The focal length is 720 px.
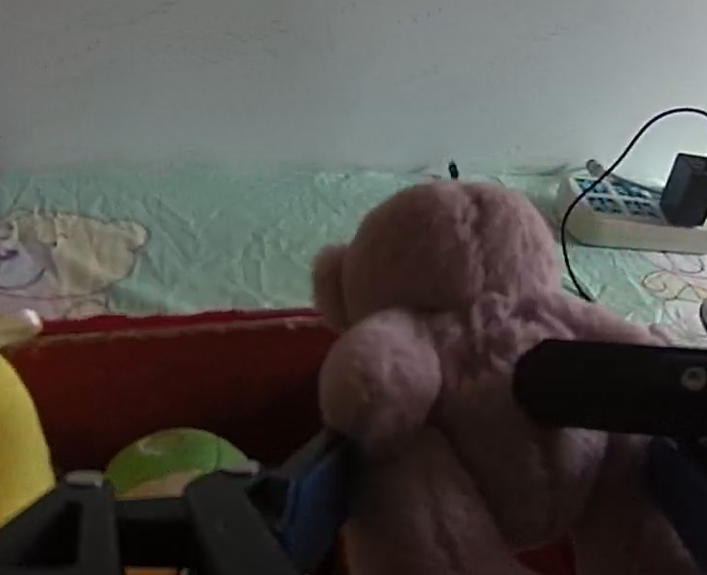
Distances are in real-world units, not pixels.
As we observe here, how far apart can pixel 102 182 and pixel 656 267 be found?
0.529 m

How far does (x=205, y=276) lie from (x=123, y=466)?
0.294 metres

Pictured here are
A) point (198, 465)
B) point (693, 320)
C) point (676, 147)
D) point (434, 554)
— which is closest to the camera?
point (434, 554)

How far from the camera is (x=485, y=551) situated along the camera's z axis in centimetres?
11.9

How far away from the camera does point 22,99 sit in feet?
1.971

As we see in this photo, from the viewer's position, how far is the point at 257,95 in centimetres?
65.7

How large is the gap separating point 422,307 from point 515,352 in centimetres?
2.1

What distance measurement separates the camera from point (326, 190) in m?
0.680

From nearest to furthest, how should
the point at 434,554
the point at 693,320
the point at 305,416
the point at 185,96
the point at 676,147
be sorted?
the point at 434,554 → the point at 305,416 → the point at 693,320 → the point at 185,96 → the point at 676,147

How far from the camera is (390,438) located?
0.127 metres

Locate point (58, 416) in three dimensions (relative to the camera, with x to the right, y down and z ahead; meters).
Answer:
(-0.129, 0.055, 0.287)

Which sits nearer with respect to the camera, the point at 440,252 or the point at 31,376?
the point at 440,252

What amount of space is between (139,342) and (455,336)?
183mm

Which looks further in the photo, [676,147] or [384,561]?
[676,147]

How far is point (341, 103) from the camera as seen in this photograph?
0.681 meters

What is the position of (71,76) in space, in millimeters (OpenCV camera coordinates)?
(-267, -185, 601)

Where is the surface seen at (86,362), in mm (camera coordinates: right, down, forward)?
(-111, 30, 278)

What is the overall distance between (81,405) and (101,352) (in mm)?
30

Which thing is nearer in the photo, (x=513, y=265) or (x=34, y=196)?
(x=513, y=265)

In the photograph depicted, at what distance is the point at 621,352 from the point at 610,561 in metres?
0.041

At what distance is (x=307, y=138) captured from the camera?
0.694 m

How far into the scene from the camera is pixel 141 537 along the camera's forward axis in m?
0.095

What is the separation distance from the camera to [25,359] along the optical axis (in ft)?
0.879
